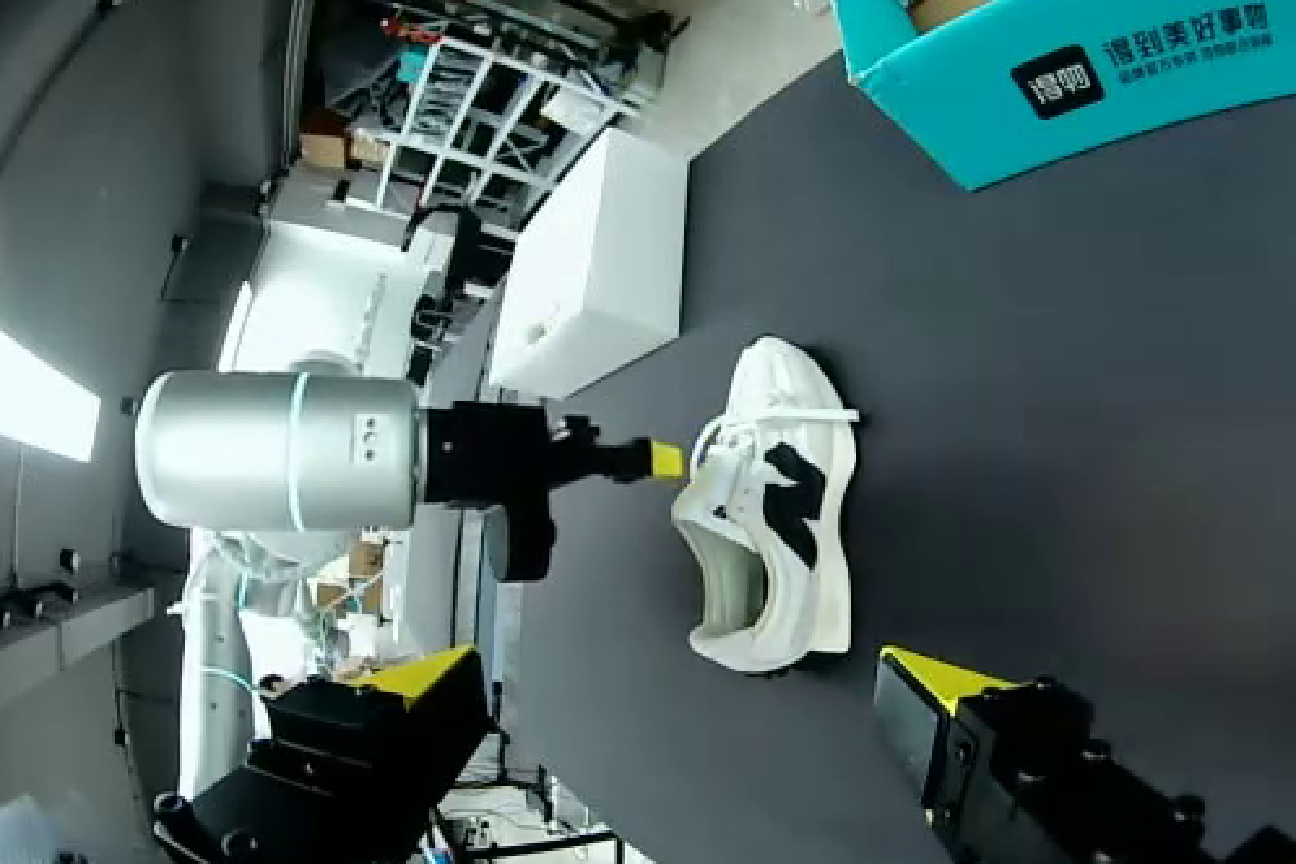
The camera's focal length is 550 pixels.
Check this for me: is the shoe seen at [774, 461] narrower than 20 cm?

yes

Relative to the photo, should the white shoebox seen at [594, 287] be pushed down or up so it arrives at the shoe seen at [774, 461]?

down

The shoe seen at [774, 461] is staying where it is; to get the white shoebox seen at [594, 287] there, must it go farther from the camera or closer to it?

closer

